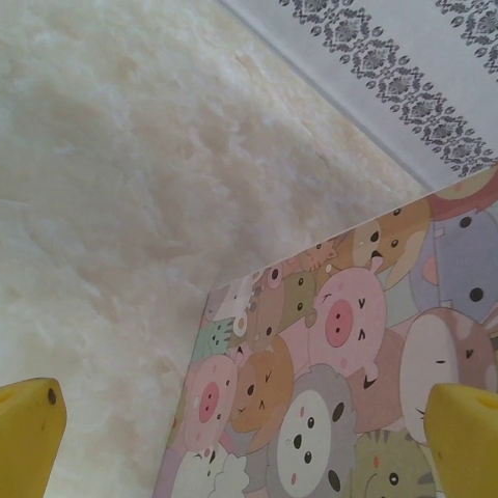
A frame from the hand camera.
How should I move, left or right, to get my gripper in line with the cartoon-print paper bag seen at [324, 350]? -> right
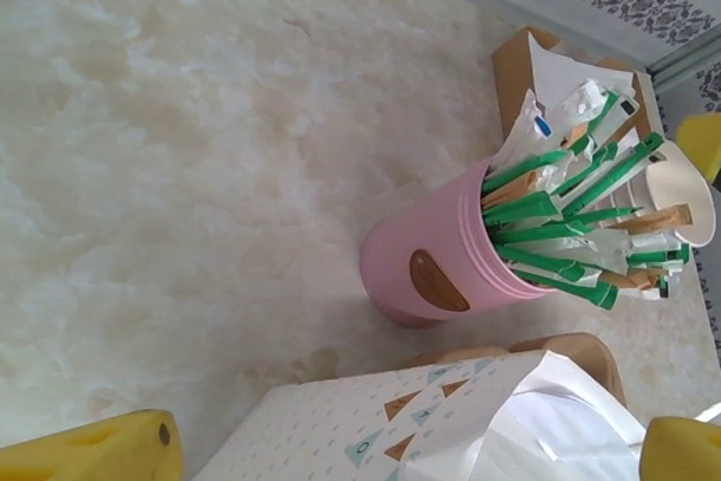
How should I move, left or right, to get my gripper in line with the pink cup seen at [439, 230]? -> right
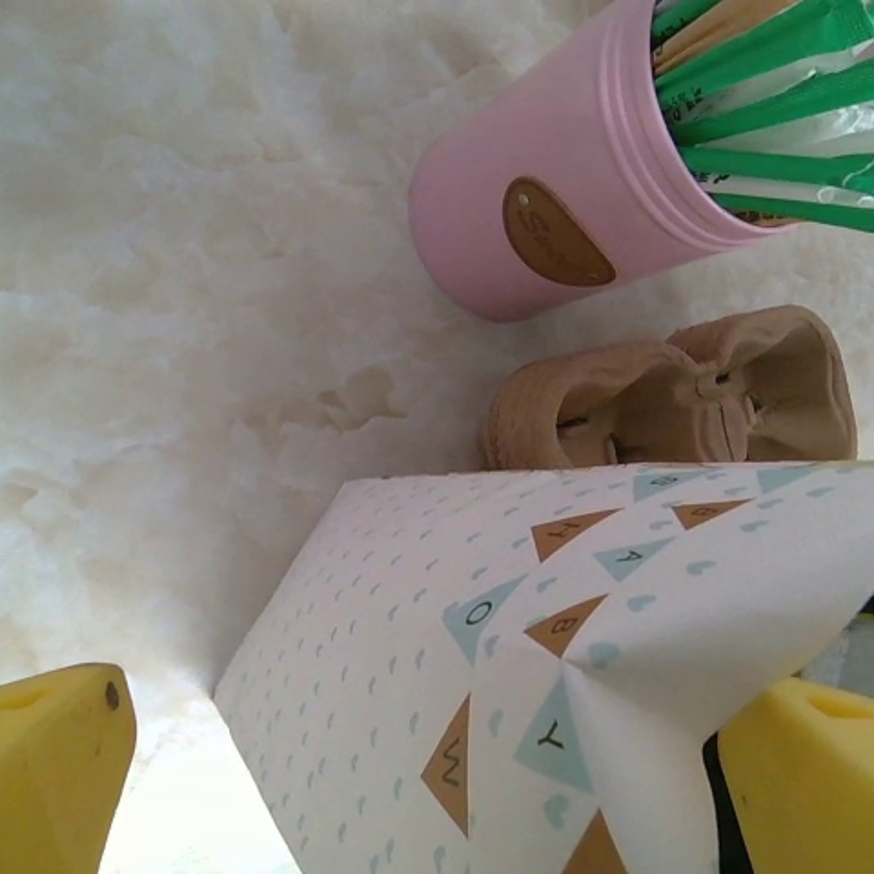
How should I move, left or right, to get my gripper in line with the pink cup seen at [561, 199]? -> right
